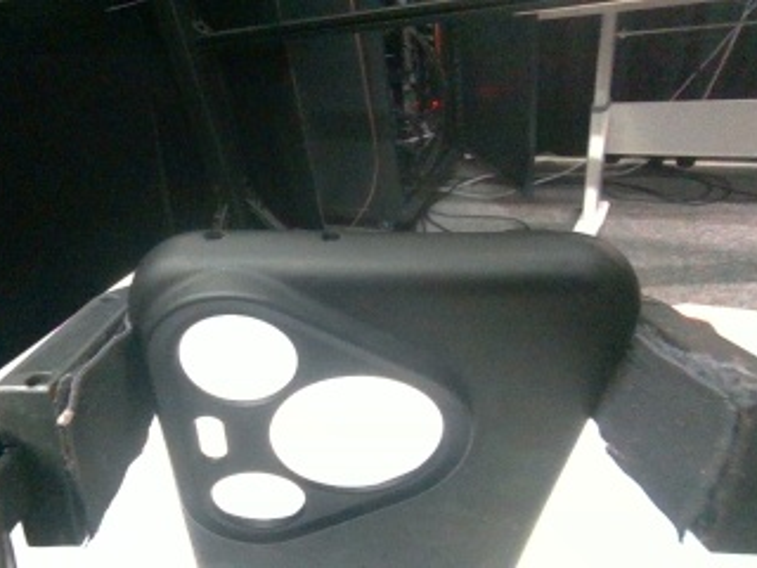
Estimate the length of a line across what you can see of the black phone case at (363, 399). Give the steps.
True size ~ 7.3 cm
Edge pixels: (154, 399), (599, 399)
Size in pixels = 599 - 154 = 445 px
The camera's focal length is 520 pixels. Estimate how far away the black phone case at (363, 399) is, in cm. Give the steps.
Depth = focal length * true size / size in pixels = 520 * 7.3 / 445 = 8.5 cm
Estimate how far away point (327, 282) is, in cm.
7.4
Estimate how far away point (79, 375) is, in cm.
7.0
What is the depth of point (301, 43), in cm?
138.9
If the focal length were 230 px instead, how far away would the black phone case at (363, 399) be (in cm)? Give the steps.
Depth = focal length * true size / size in pixels = 230 * 7.3 / 445 = 3.8 cm
